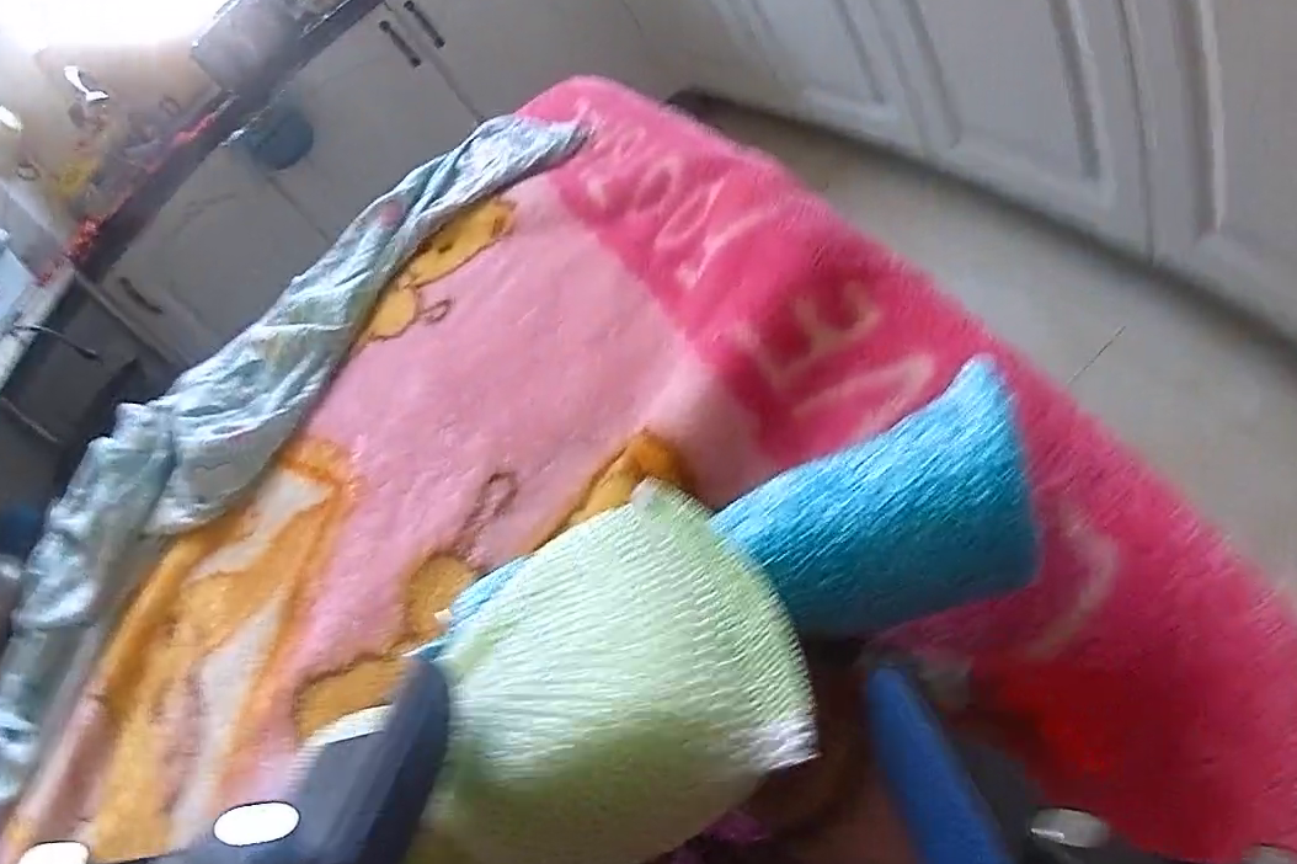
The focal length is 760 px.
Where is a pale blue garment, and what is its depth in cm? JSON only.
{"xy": [175, 462], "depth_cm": 48.7}
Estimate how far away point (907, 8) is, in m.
0.782
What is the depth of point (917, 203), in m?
1.123
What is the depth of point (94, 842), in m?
0.325
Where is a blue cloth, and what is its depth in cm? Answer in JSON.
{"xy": [892, 528], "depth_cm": 14.3}
